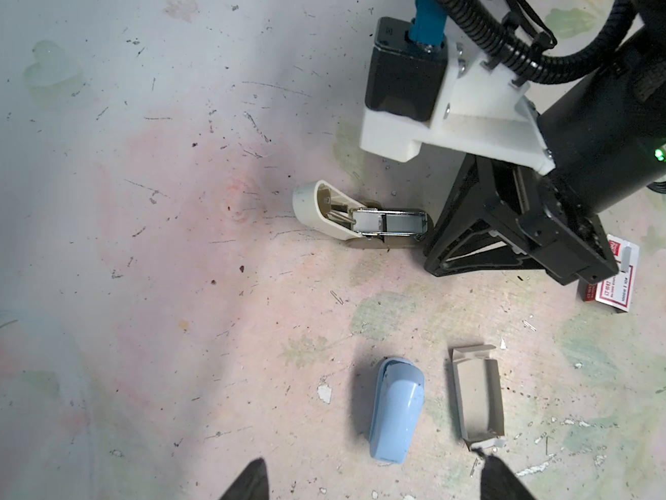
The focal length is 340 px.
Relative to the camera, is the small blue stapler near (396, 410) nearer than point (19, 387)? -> Yep.
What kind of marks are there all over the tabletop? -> Dark scratches and faded pink and green patches
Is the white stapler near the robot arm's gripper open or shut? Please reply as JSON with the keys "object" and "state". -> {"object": "white stapler", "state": "open"}
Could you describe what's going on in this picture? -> A black robot arm with a white bracket reaches in from the upper right, its gripper next to a white stapler on a pale, worn surface. A light blue stapler and a small pale cardboard tray lie nearer the bottom, and a red and white box sits off to the right. Two dark gripper tips poke in at the bottom edge.
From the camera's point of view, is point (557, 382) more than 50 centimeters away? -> Nope.
